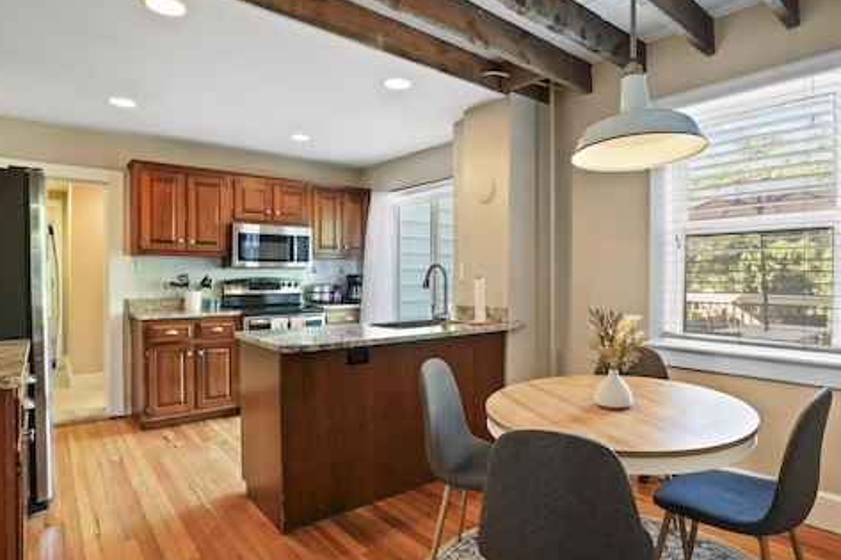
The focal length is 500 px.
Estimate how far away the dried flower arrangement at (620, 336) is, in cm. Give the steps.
Endpoints: (608, 308), (608, 372)
Physical size ≈ 23.5 cm
Size in the image = 372 − 308 = 64 px
Depth = focal length × physical size / size in the image = 500 × 23.5 / 64 = 183.6 cm
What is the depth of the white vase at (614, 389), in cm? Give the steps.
Endpoints: (613, 368), (613, 410)
Physical size ≈ 15.2 cm
Size in the image = 410 − 368 = 42 px
Depth = focal length × physical size / size in the image = 500 × 15.2 / 42 = 181.0 cm
